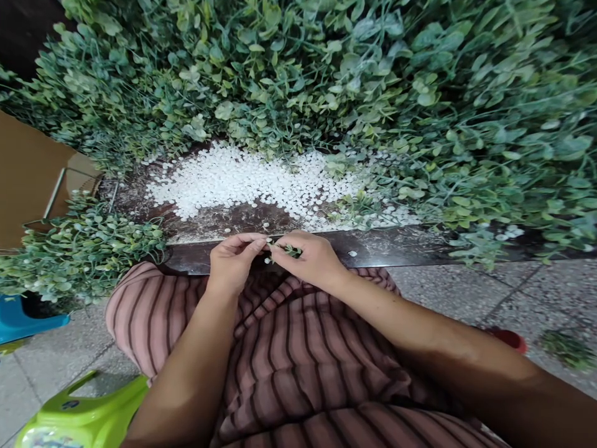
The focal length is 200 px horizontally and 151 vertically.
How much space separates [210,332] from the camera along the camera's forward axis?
20.4cm

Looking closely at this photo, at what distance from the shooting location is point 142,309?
22.7cm

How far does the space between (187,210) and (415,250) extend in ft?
1.212

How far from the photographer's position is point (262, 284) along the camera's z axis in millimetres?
414

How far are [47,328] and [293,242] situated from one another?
128.7cm

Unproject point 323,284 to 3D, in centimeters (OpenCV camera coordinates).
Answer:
(2.7, 9.4, 24.2)

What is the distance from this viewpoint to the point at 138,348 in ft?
0.715

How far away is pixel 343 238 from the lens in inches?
12.11

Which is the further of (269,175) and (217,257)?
(269,175)

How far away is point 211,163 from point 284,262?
0.287 meters

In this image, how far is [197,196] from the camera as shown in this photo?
332 mm

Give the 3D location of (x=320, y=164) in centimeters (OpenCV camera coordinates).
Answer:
(3.3, -13.2, 34.2)

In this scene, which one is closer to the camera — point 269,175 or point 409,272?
point 269,175

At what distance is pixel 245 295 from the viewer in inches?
14.97

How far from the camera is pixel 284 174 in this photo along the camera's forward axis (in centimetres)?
33.5

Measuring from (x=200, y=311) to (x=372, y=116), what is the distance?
0.361 metres

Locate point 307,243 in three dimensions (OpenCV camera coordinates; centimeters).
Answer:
(0.9, 3.0, 24.3)

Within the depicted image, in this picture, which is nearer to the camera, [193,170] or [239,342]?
[239,342]

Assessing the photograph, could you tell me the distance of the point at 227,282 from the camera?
225 millimetres

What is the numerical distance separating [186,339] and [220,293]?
0.240ft

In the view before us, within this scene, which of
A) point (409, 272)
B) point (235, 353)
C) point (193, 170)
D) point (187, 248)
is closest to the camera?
point (235, 353)

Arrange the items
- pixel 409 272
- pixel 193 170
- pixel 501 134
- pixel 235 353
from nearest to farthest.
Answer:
pixel 501 134 → pixel 235 353 → pixel 193 170 → pixel 409 272

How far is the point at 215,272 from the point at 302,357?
159 millimetres
